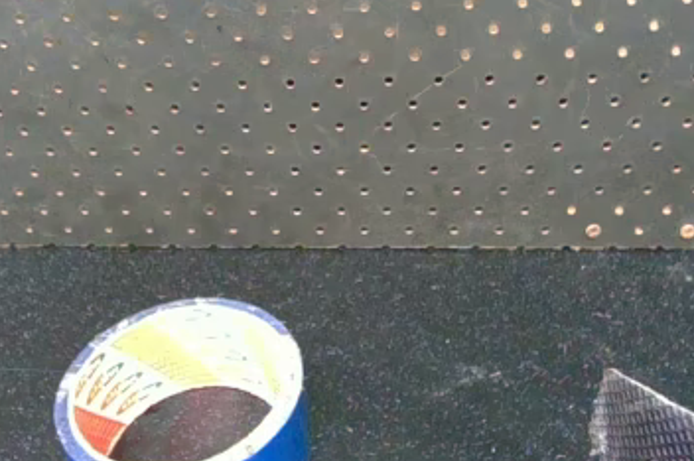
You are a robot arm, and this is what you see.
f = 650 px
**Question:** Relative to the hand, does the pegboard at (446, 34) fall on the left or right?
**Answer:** Right

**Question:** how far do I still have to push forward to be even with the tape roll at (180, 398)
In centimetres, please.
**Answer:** 14.0 centimetres

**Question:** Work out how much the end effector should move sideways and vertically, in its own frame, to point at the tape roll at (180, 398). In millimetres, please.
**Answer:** 54 millimetres left, then 153 millimetres down

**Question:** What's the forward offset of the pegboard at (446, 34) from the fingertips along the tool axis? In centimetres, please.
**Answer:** 24.5 centimetres

